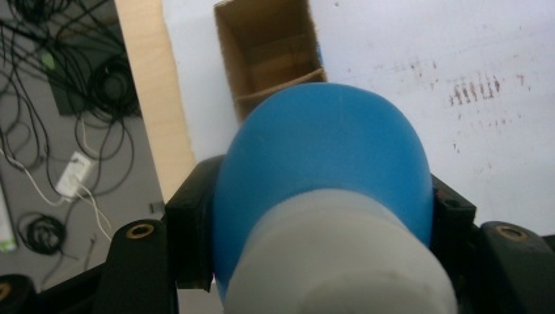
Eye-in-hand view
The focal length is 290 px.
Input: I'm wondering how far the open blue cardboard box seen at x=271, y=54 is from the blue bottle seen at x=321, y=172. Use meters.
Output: 0.408 m
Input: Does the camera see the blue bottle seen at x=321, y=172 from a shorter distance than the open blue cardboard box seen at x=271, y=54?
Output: yes
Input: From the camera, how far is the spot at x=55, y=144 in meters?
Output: 1.283 m
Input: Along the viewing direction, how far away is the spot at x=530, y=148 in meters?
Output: 0.421 m
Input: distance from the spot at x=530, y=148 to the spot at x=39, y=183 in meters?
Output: 1.739 m
